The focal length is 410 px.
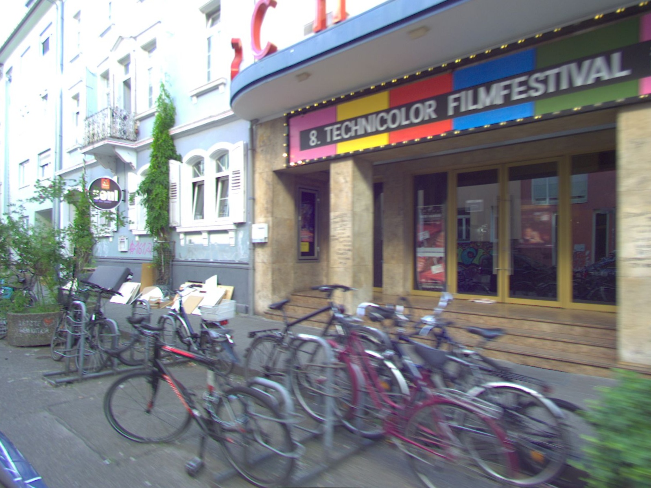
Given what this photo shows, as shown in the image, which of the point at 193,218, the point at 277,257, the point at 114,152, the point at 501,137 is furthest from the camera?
the point at 114,152

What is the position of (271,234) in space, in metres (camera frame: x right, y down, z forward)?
(-1.09, -0.18, 8.22)

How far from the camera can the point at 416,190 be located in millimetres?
8477

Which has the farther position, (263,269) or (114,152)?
(114,152)

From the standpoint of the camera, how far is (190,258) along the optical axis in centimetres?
1038

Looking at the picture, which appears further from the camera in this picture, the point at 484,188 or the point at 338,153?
the point at 484,188

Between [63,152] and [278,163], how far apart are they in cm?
1327

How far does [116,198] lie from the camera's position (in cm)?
1261

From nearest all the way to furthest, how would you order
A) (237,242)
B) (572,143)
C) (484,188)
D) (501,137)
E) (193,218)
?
(501,137)
(572,143)
(237,242)
(193,218)
(484,188)

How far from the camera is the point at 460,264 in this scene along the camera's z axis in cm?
788

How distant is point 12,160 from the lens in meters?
22.8

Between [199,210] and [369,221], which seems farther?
[199,210]

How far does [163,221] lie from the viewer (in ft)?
34.7

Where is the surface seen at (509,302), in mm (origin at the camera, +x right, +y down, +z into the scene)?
(3217, 997, 7152)

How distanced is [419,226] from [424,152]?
197cm

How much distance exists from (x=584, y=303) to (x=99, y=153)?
1341 centimetres

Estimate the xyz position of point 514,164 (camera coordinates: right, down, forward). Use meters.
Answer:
(3.30, -1.35, 7.11)

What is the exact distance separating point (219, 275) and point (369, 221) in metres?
4.06

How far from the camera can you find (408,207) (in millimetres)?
8325

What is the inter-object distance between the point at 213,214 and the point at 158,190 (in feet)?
6.02

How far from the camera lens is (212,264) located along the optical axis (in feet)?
31.3

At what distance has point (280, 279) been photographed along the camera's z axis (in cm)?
835

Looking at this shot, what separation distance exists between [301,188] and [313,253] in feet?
4.81
